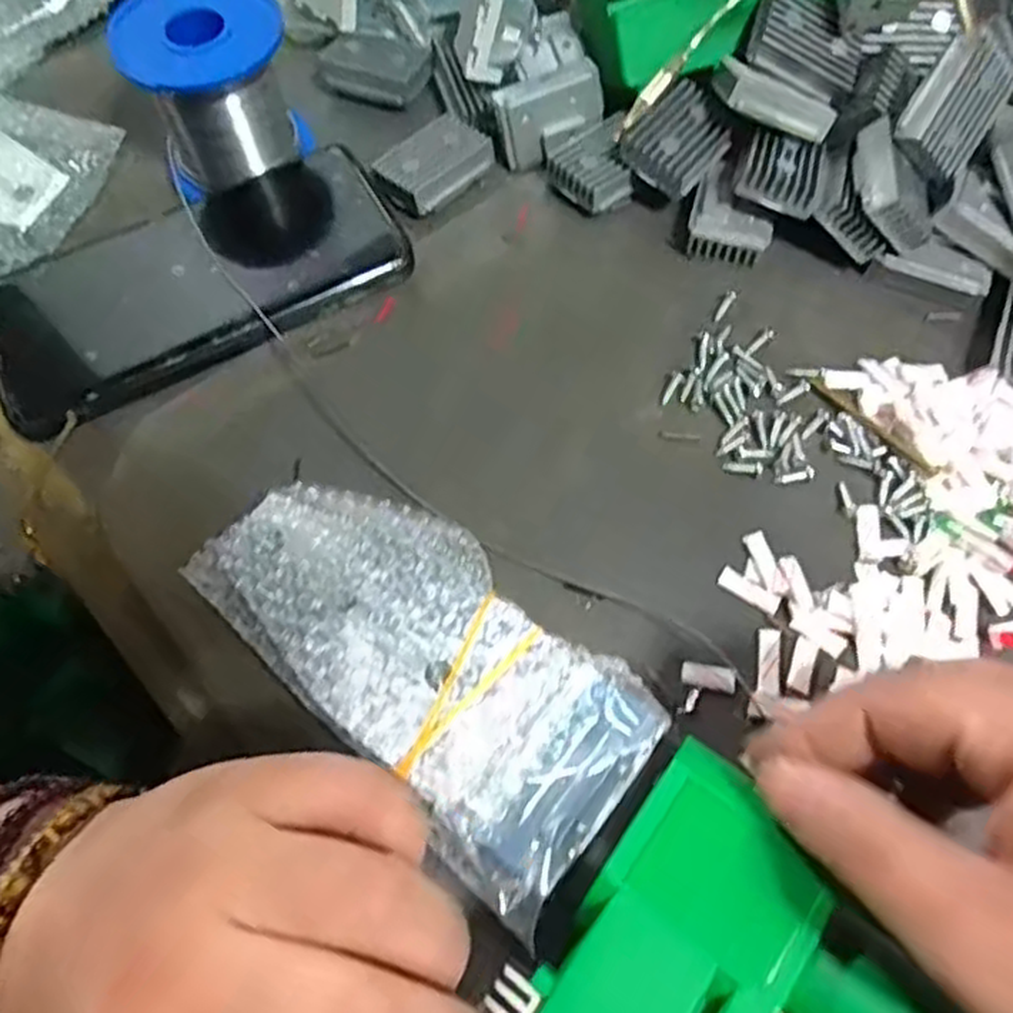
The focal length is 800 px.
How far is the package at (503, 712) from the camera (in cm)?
25.4
